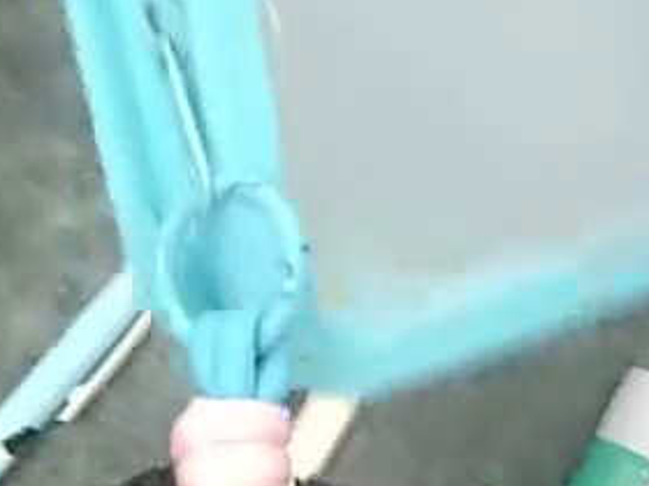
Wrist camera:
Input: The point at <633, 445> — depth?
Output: 0.287 m
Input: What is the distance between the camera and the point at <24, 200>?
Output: 0.259 m
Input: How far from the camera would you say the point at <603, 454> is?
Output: 0.289 m
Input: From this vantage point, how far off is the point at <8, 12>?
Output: 0.262 m
